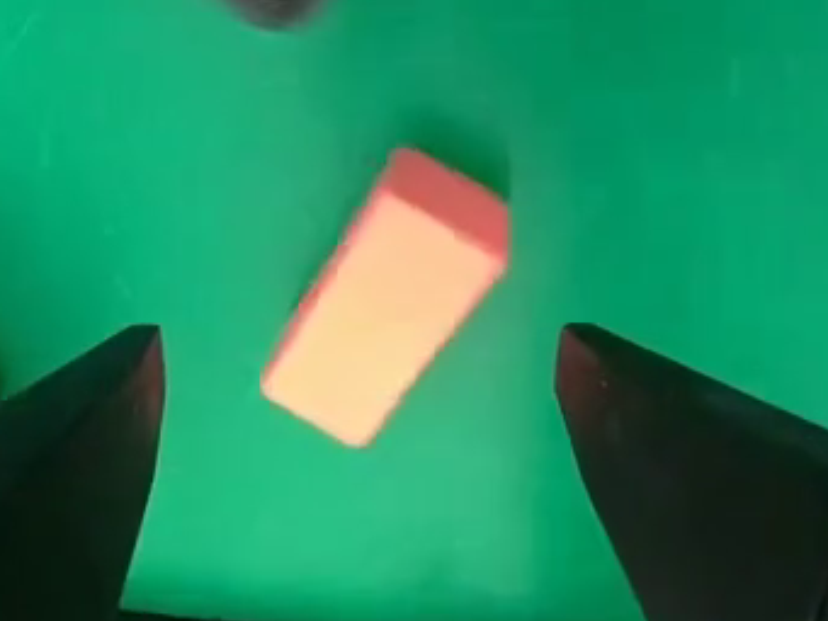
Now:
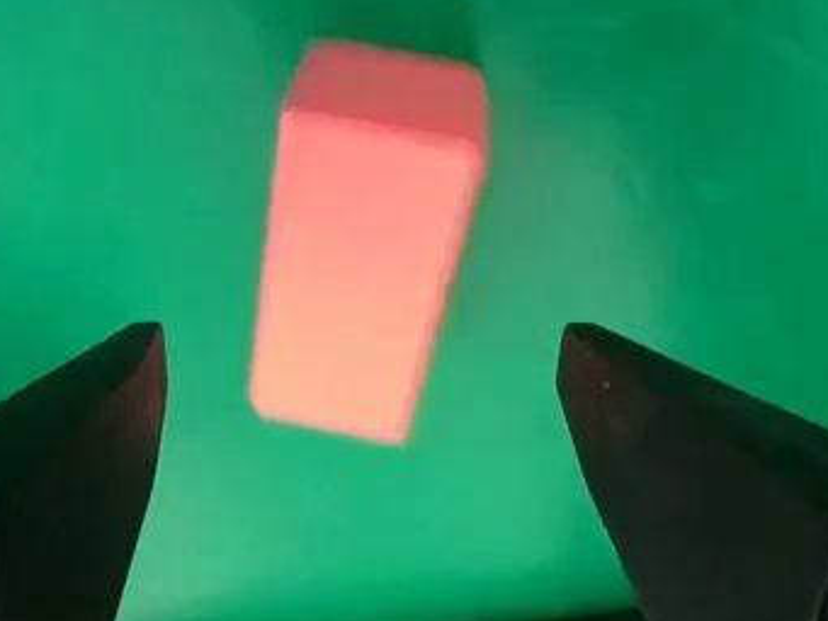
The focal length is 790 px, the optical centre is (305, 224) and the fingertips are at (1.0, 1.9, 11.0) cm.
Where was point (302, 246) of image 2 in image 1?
[356, 284]
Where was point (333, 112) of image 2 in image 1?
[406, 197]
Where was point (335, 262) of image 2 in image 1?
[376, 302]
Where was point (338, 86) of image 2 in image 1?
[413, 181]
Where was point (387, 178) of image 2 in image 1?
[433, 257]
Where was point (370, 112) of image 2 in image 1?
[433, 211]
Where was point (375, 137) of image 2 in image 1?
[434, 228]
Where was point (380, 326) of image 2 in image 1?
[383, 358]
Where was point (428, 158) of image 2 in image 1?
[464, 249]
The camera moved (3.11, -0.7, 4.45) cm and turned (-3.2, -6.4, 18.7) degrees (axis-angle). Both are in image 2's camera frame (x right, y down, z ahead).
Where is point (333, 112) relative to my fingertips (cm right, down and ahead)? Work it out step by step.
In image 1: (406, 197)
Lens distortion: small
Corrected for the turn = (406, 197) rotated by (3.2, 6.4, -18.7) degrees = (475, 106)
Parallax in x = 475 - 333 = 142 px
Pixels from centre = 475 - 305 = 170 px
Depth = (focal length · move right - pixels from centre · move ahead) / parallax = (790 · 3.11 - 170 · 4.45) / 142 = (2456.9 - 756.5) / 142 = 1700.4 / 142 = 12.0 cm
Right of the camera = (x - centre x) · depth / focal length = (333 - 305) · 12.0 / 790 = 0.4 cm
Down from the camera = (y - centre y) · depth / focal length = (112 - 224) · 12.0 / 790 = -1.7 cm
From the fingertips = (right, down, depth) - fingertips = (0.4, -1.7, 12.0) - (1.0, 1.9, 11.0) = (-0.6, -3.6, 1.0) cm
Between the fingers? no
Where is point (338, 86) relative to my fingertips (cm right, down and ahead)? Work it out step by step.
In image 1: (413, 181)
Lens distortion: small
Corrected for the turn = (413, 181) rotated by (3.2, 6.4, -18.7) degrees = (477, 88)
Parallax in x = 477 - 338 = 139 px
Pixels from centre = 477 - 305 = 172 px
Depth = (focal length · move right - pixels from centre · move ahead) / parallax = (790 · 3.11 - 172 · 4.45) / 139 = (2456.9 - 765.4) / 139 = 1691.5 / 139 = 12.2 cm
Right of the camera = (x - centre x) · depth / focal length = (338 - 305) · 12.2 / 790 = 0.5 cm
Down from the camera = (y - centre y) · depth / focal length = (86 - 224) · 12.2 / 790 = -2.1 cm
From the fingertips = (right, down, depth) - fingertips = (0.5, -2.1, 12.2) - (1.0, 1.9, 11.0) = (-0.5, -4.0, 1.2) cm
Between the fingers? no
